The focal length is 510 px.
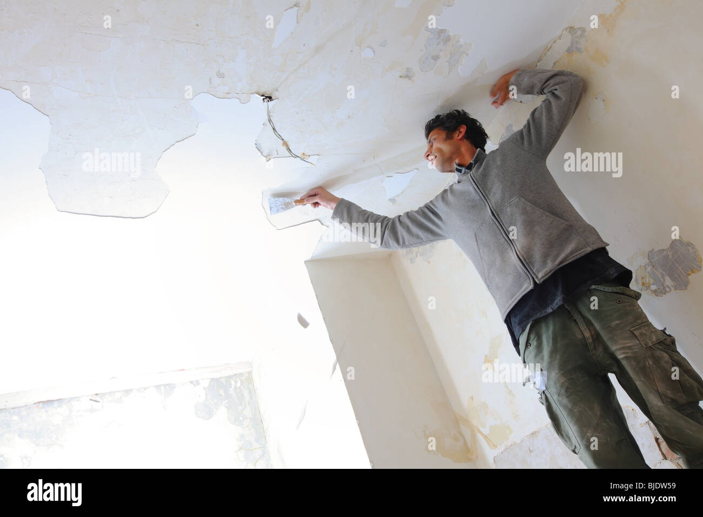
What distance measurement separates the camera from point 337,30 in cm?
154

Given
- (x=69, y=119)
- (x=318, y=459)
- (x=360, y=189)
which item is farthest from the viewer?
(x=318, y=459)

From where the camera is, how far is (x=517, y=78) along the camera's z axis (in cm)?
185

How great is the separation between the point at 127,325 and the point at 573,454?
7.09 feet

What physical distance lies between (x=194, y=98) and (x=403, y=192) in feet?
3.63

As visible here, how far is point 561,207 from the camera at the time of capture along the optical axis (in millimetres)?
1567

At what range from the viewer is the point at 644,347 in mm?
1339

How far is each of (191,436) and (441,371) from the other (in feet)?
5.15

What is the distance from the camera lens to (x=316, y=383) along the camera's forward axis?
2725 mm

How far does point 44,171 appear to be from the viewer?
1664 millimetres

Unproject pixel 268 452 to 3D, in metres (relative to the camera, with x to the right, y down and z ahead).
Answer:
(-0.52, 1.22, 3.24)

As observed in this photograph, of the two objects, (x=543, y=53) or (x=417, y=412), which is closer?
(x=543, y=53)

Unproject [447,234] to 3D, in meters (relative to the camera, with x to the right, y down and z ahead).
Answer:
(0.35, -0.09, 1.86)

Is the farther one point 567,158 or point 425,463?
point 425,463

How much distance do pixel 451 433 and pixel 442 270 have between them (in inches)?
32.8

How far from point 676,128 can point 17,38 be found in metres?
1.82

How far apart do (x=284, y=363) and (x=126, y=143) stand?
171cm

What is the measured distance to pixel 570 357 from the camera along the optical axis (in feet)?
4.69

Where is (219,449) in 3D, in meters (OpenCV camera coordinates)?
(-0.81, 1.17, 3.16)

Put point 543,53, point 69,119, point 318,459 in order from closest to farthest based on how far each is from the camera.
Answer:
point 69,119 < point 543,53 < point 318,459

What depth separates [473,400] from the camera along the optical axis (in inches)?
101

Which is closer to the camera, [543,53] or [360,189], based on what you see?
[543,53]

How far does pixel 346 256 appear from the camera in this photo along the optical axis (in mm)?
2824
